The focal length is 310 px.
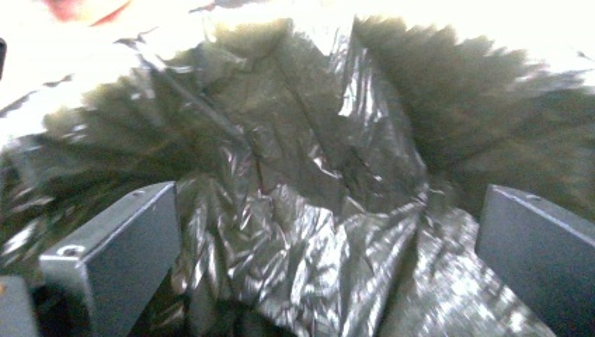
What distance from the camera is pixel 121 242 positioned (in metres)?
0.064

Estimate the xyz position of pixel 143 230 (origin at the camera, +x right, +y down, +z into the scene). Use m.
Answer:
(-0.036, 0.015, 0.072)

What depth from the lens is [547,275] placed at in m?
0.071

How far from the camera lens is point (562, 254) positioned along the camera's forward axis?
0.222 ft

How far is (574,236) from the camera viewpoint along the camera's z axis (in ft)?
0.214

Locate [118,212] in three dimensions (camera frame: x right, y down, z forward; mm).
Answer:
(-41, 10, 70)

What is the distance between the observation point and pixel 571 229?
0.066 metres

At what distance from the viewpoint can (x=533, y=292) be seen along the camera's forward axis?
0.075m

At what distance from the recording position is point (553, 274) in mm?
70

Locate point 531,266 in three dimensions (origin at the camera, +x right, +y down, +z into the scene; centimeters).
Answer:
(5.8, 2.4, 7.5)

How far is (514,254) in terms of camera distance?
3.14 inches

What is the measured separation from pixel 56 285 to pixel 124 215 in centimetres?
1.9

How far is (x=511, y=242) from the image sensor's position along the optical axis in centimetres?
8.1
